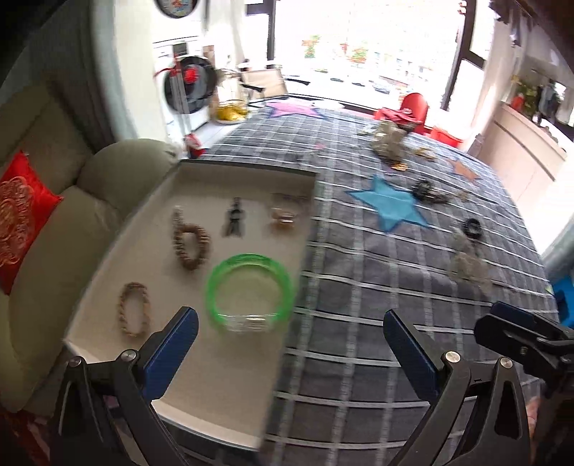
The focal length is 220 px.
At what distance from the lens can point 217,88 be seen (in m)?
1.434

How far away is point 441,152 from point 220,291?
2.053ft

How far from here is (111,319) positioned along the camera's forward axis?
0.166 metres

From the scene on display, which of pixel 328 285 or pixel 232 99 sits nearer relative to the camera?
pixel 328 285

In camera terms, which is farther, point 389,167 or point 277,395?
point 389,167

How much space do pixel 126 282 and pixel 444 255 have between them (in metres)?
0.392

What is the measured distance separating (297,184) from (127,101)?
2.956 ft

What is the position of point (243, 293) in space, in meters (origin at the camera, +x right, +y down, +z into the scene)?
(-0.043, 0.045, 0.202)

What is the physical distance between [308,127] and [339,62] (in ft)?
6.153

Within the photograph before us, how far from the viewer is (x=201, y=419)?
0.128 metres

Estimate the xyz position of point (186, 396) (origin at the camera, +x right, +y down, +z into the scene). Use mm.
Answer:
(-86, 126, 138)

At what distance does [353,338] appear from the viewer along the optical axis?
182mm

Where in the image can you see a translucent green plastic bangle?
(249, 292)

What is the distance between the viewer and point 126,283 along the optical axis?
191mm

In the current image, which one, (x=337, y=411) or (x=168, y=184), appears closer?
(x=337, y=411)

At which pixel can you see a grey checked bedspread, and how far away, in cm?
(359, 287), 21.4 cm

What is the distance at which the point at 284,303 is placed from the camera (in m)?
0.195

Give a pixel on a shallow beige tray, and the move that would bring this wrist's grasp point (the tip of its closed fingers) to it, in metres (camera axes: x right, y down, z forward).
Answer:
(118, 251), offset (-0.196, -0.028, 0.070)

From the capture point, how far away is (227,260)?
20.5 centimetres

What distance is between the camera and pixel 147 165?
45.2cm
